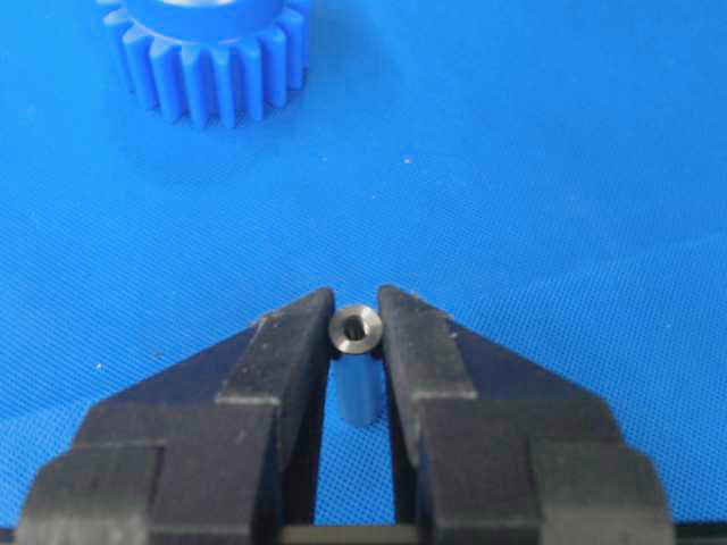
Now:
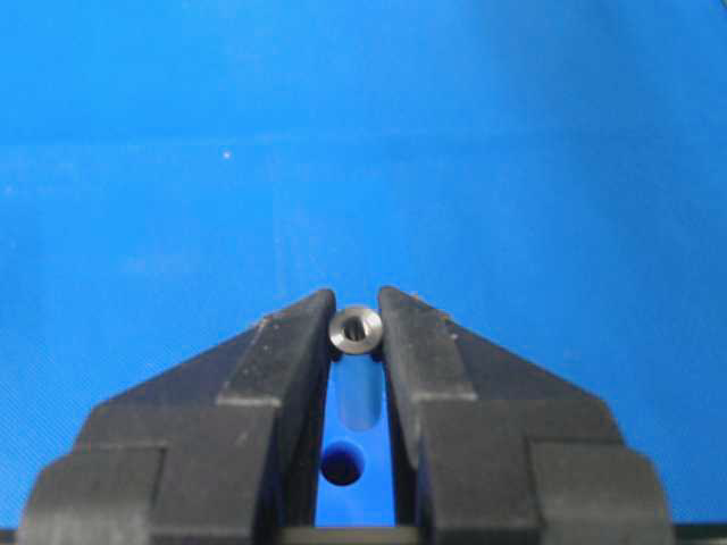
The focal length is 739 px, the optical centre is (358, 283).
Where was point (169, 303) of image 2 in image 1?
out of view
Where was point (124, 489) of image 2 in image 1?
on the gripper
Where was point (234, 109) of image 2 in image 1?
out of view
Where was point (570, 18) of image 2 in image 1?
out of view
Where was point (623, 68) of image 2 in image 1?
out of view
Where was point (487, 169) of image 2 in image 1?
out of view
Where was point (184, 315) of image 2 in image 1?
out of view
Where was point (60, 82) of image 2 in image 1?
out of view
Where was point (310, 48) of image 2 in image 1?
out of view
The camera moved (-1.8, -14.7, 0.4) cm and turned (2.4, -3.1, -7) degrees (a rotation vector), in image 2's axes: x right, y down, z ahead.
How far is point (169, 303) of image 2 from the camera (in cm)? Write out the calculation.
Match in image 1: out of view, so can't triangulate
Estimated depth ≈ 28.8 cm
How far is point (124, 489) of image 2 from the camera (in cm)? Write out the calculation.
Match in image 1: it moves with the camera, so can't triangulate
Estimated depth ≈ 7.1 cm
